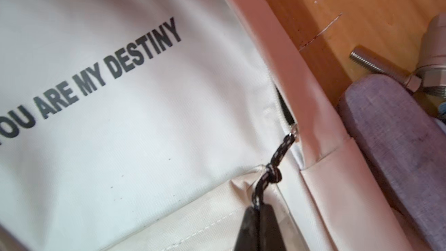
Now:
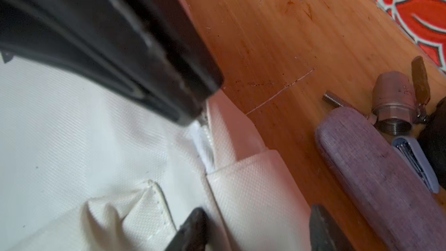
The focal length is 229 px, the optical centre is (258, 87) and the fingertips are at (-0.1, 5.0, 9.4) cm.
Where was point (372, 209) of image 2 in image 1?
[397, 197]
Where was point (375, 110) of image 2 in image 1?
[420, 70]
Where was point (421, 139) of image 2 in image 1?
out of view
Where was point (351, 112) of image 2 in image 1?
[384, 82]
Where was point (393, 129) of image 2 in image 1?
[443, 94]
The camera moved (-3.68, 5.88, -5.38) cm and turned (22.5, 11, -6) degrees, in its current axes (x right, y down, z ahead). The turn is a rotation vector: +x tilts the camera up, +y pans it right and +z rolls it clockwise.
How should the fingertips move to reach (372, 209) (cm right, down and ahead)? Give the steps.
Match in image 1: (397, 197)
Lens distortion: small
With the camera's turn undone = (397, 197) rotated by (-22.5, -11, 6) degrees = (358, 337)
Shift in y = 337 - 209 = 128 px
Pixels from centre = 337 - 87 = 250 px
Depth = (focal length * move down - pixels from centre * move ahead) / shift = (229 * 5.88 - 250 * (-5.38)) / 128 = (1346.52 - (-1345)) / 128 = 2691.52 / 128 = 21.0 cm
Right of the camera ≈ 10.5 cm
Down from the camera ≈ 10.6 cm
Offset = (right, down, depth) - fingertips = (10.5, 10.6, 21.0) - (-0.1, 5.0, 9.4) = (10.6, 5.6, 11.6) cm
Is that point where the fingertips would close? no
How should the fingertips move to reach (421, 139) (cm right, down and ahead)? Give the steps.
Match in image 1: out of view, so can't triangulate
Depth by eye ≈ 26.7 cm
Right of the camera ≈ 19.1 cm
Down from the camera ≈ 5.8 cm
Offset = (right, down, depth) - fingertips = (19.1, 5.8, 26.7) - (-0.1, 5.0, 9.4) = (19.2, 0.8, 17.3) cm
Is that point where the fingertips would close? no
